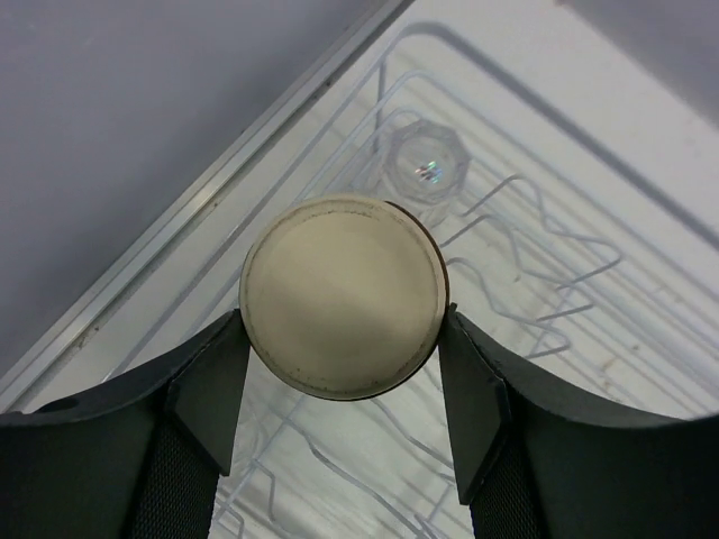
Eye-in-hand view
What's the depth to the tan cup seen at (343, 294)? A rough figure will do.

Roughly 13 cm.

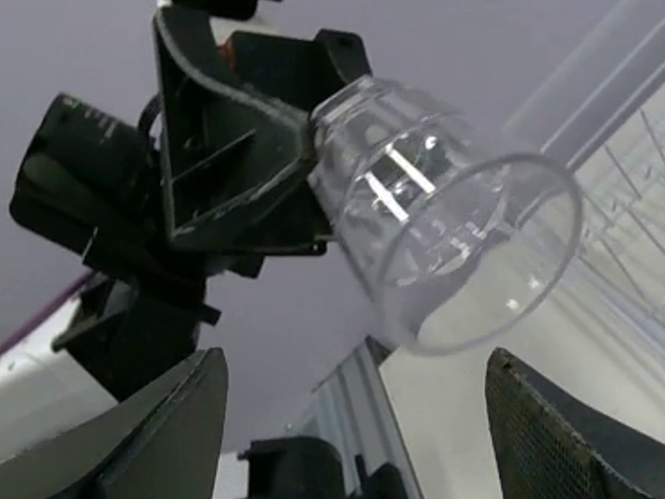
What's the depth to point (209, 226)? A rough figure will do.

Roughly 27 cm.

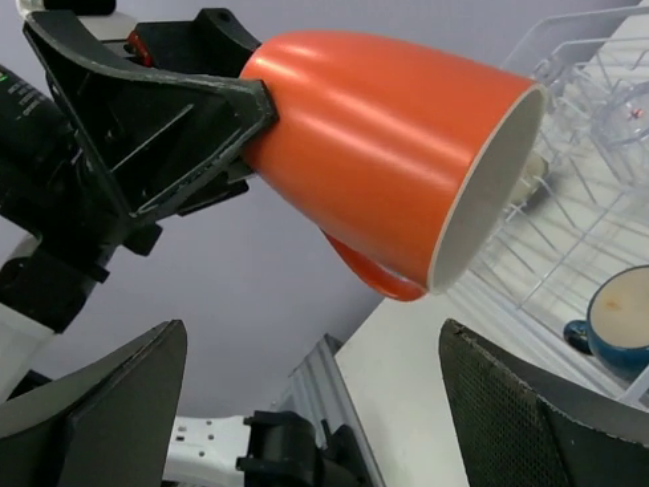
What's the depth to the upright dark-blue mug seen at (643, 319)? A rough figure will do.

Roughly 33 cm.

